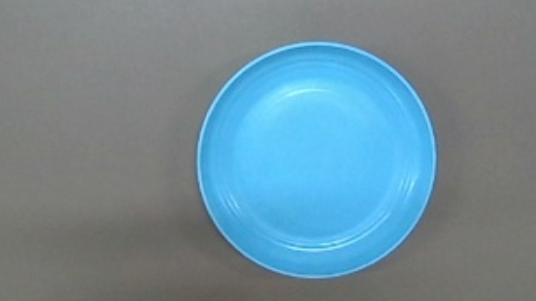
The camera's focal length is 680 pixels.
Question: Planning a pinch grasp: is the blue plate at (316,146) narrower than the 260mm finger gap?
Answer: yes

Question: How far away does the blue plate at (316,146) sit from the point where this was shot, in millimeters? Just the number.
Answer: 579

